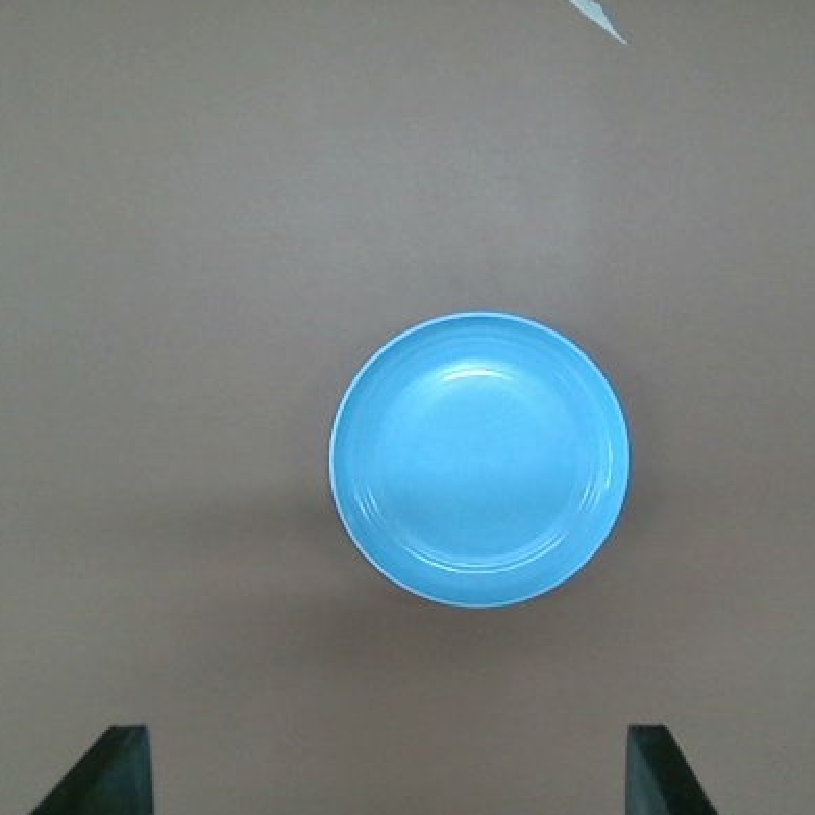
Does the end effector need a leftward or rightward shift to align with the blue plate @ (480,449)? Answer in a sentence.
With the gripper as reference, the blue plate @ (480,449) sits to the right.
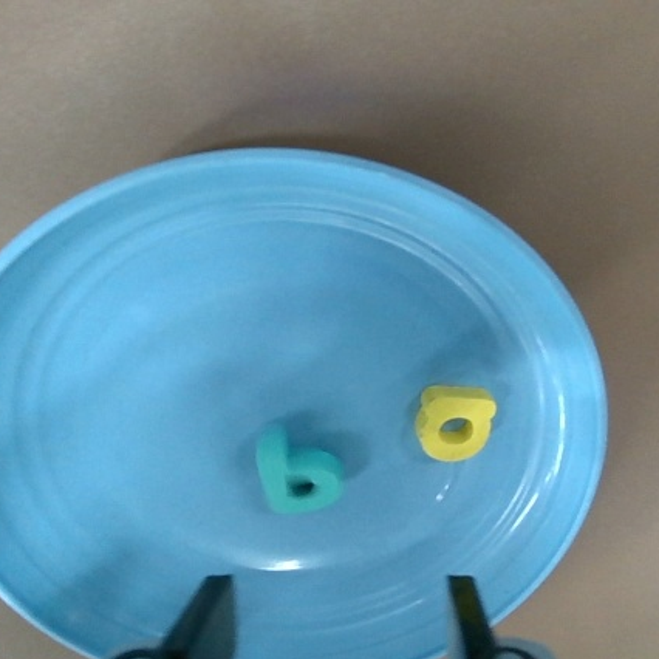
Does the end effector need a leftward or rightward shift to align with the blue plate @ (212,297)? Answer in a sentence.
With the gripper as reference, the blue plate @ (212,297) sits to the left.
